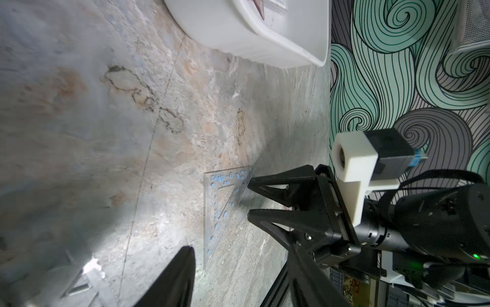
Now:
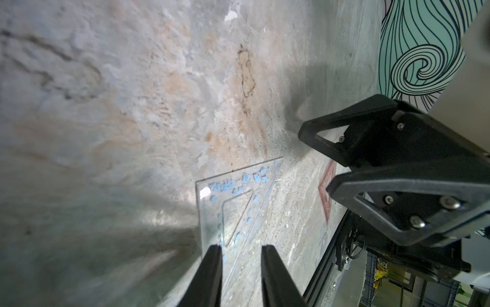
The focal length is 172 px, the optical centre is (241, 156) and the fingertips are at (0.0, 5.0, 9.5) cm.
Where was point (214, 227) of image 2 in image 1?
[212, 203]
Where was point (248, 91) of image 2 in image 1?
[241, 132]
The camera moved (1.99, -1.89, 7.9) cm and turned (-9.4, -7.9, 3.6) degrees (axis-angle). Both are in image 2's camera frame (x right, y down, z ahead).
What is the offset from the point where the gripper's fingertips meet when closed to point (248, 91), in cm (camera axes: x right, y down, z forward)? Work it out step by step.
In image 1: (241, 132)
Lens distortion: small
With the camera's turn undone = (241, 132) rotated by (9.4, 7.9, -3.6) degrees = (263, 101)
Parallax in x = 263 − 248 = 15 px
Pixels from centre = 263 − 241 = 22 px
Depth = (focal length × move right − pixels from centre × move ahead) ÷ parallax = (172 × 1.99 − 22 × 7.9) ÷ 15 = (342.28 − 173.8) ÷ 15 = 168.48 ÷ 15 = 11.2 cm
Right of the camera ≈ 0.4 cm
Down from the camera ≈ -3.9 cm
From the fingertips = (right, down, depth) − fingertips = (0.4, -3.9, 11.2) − (0.0, 5.0, 9.5) = (0.4, -8.9, 1.7) cm
Between the fingers? no
